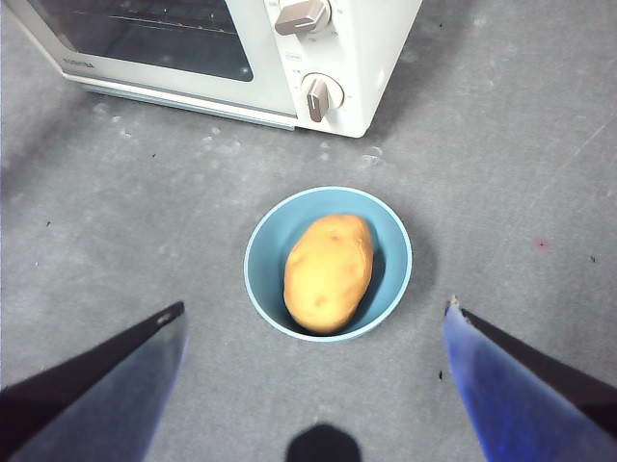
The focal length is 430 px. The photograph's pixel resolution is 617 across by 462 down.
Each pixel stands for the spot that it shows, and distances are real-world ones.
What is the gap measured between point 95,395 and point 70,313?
13.64 inches

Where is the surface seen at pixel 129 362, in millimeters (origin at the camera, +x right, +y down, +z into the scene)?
(-41, 29, 95)

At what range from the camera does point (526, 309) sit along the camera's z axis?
324 millimetres

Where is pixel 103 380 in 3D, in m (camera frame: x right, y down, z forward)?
(-0.042, 0.030, 0.086)

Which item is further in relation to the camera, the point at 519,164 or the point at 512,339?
the point at 519,164

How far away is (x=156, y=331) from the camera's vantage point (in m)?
0.11

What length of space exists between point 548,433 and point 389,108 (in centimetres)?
38.9

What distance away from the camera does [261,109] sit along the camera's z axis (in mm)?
411

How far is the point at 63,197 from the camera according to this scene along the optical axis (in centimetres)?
44.7

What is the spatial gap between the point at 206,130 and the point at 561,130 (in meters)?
0.34

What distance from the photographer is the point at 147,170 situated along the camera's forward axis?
44.8 cm

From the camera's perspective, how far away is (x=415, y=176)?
0.40 meters

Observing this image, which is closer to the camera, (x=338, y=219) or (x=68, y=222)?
(x=338, y=219)

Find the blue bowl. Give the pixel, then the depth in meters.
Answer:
(264, 252), 0.336 meters

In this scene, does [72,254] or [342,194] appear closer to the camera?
[342,194]

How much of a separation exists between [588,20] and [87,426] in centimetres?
55.4

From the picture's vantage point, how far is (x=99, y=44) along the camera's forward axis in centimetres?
43.3

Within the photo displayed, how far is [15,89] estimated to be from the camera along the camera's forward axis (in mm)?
545

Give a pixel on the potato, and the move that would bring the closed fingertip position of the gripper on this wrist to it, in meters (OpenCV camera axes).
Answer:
(329,273), offset (0.009, 0.005, 0.166)
